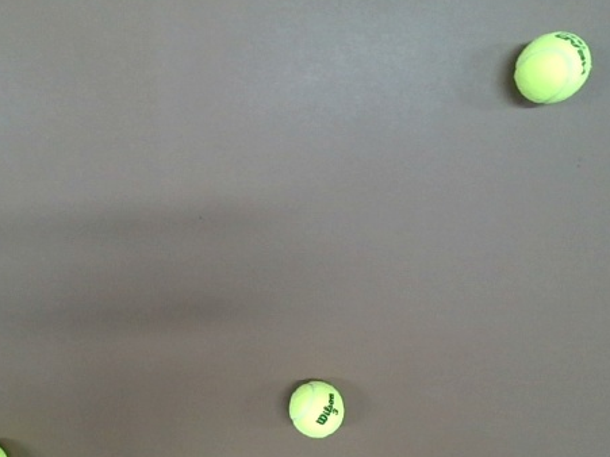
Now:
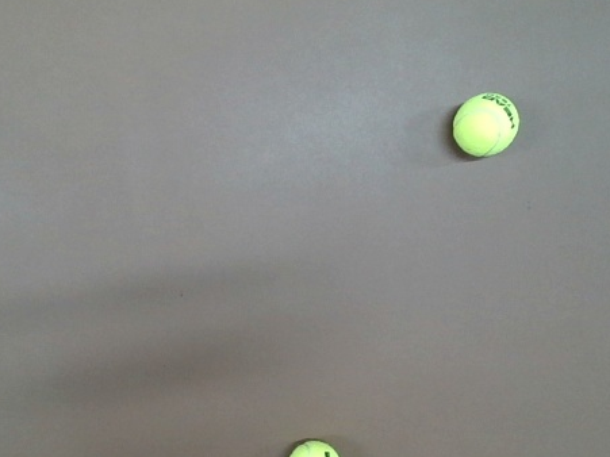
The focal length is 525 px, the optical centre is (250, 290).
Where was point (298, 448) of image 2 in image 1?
[302, 386]
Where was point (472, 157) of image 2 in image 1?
[531, 103]
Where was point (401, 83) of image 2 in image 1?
[466, 10]
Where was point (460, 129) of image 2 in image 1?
[524, 70]
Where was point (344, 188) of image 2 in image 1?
[387, 122]
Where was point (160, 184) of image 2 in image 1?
[190, 94]
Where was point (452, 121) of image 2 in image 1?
[516, 60]
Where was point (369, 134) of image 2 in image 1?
[423, 65]
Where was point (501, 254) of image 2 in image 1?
[540, 213]
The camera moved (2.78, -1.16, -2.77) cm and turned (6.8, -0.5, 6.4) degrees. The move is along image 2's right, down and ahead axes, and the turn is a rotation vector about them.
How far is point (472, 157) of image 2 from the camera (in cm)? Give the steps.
In image 1: (531, 103)
Lens distortion: small
Without the rotation = (531, 103) rotated by (-6.8, 0.5, -6.4) degrees = (508, 141)
Shift in x = 508 - 472 = 36 px
Pixels from centre = 508 - 250 = 258 px
Depth = (focal length * move right - pixels from centre * move ahead) / shift = (525 * 2.78 - 258 * (-2.77)) / 36 = (1459.5 - (-714.66)) / 36 = 2174.16 / 36 = 60.4 cm
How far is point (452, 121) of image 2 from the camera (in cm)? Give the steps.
In image 1: (516, 60)
Lens distortion: small
Without the rotation = (516, 60) rotated by (-6.8, 0.5, -6.4) degrees = (487, 103)
Shift in x = 487 - 452 = 35 px
Pixels from centre = 487 - 250 = 237 px
Depth = (focal length * move right - pixels from centre * move ahead) / shift = (525 * 2.78 - 237 * (-2.77)) / 35 = (1459.5 - (-656.49)) / 35 = 2115.99 / 35 = 60.5 cm
